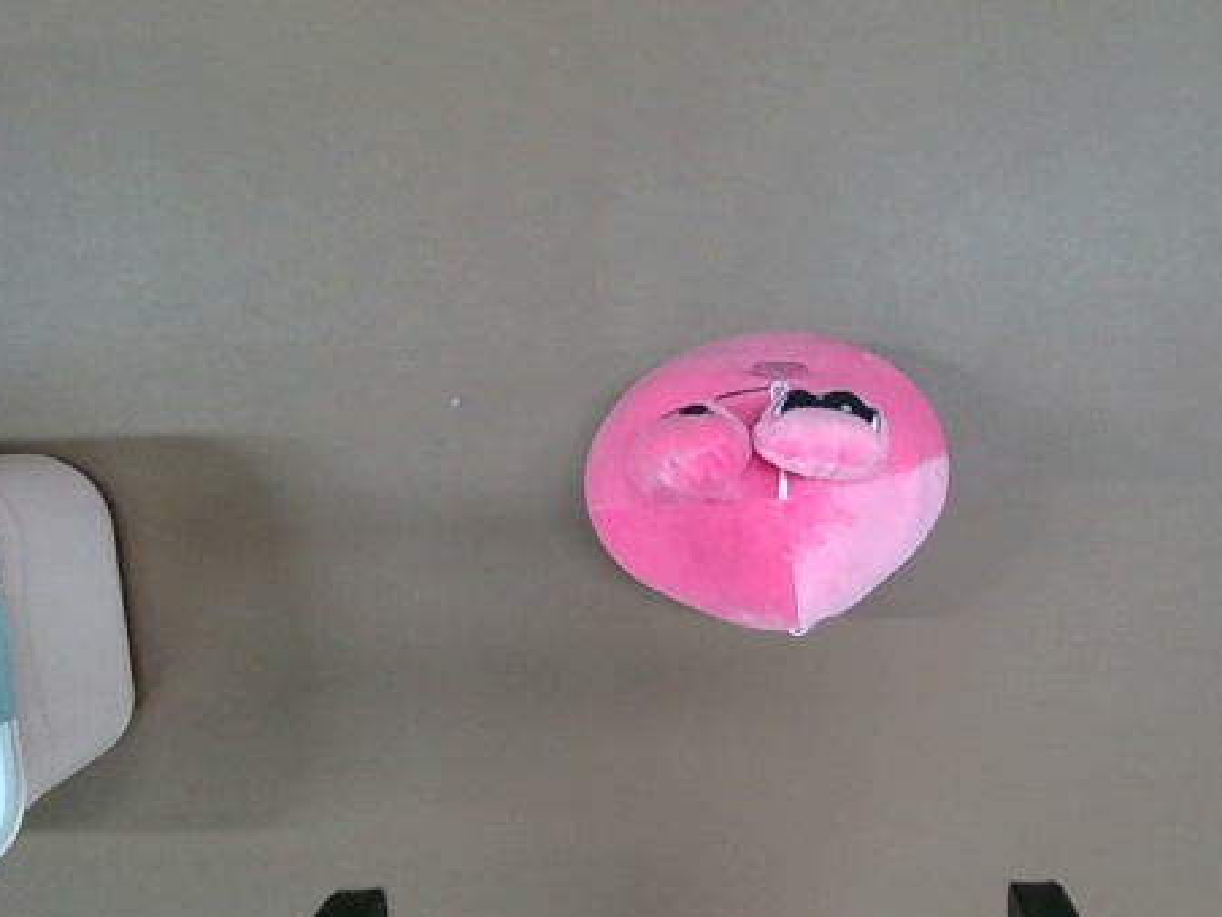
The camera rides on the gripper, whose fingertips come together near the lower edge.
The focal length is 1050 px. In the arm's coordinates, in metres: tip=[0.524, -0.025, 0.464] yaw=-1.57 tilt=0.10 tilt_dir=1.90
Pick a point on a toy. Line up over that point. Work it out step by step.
Toy: at (771, 496)
Going straight down, the gripper lands at: (805, 549)
Error right in the picture ≈ -0.015 m
Error up in the picture ≈ 0.026 m
Picture right, in the arm's axes = (cos(yaw), sin(yaw)) = (cos(-1.57), sin(-1.57)) = (0.001, -1.000)
Picture up, in the arm's axes = (-sin(yaw), cos(yaw)) = (1.000, 0.001)
Move = error right × picture right + error up × picture up = -0.015 × (0.001, -1.000) + 0.026 × (1.000, 0.001) = (0.026, 0.015) m
Goal = tip + move = (0.524, -0.025) + (0.026, 0.015) = (0.550, -0.010) m
Distance to move = √(0.026² + 0.015²) = 0.030 m
Lined up before moving (within 0.02 m)? 0.030 ≥ 0.02, so no
